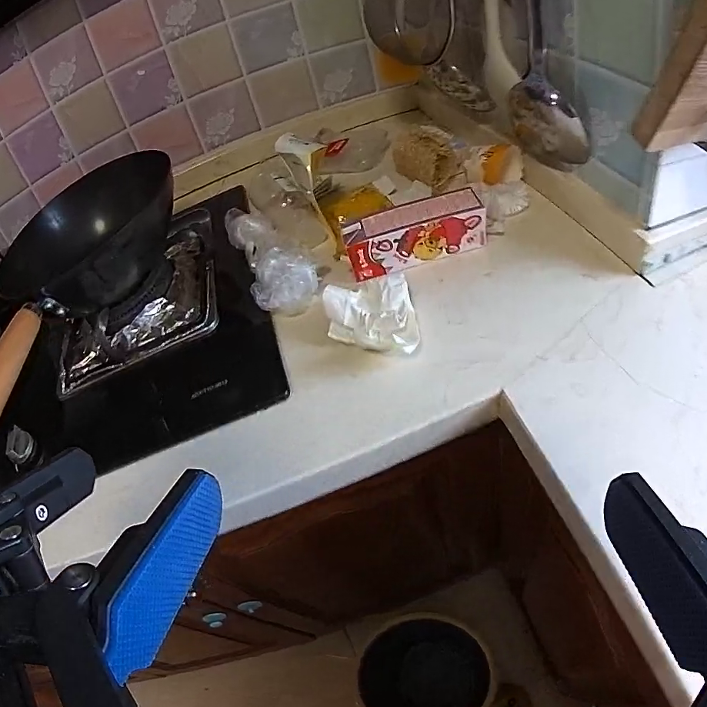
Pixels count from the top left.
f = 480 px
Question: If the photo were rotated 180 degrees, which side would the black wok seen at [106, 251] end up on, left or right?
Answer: right

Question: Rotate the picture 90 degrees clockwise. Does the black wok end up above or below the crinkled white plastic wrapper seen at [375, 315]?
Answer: above

